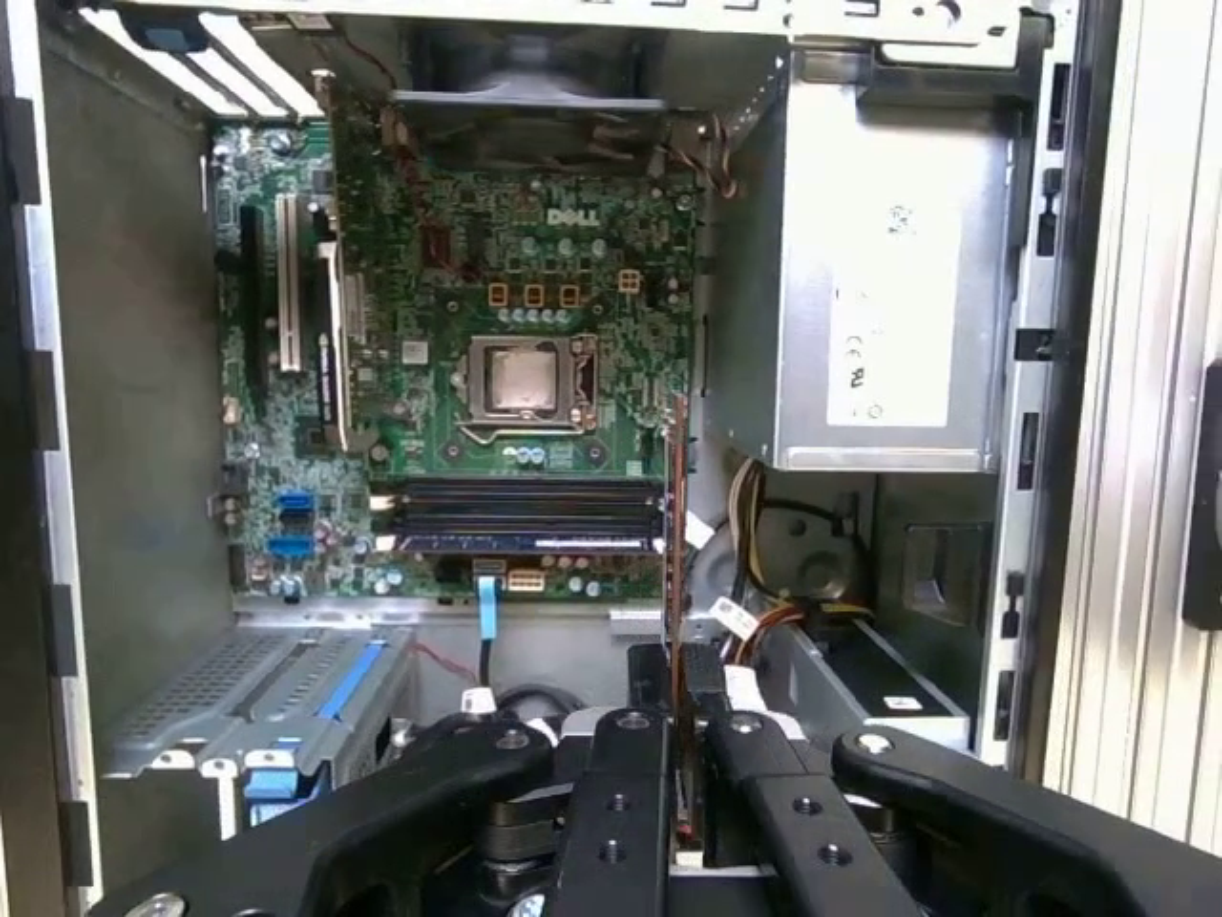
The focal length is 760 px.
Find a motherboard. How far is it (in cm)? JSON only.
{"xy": [455, 348], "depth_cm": 39.4}
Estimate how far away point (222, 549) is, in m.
0.396
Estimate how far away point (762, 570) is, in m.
0.427
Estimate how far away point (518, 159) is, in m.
0.321
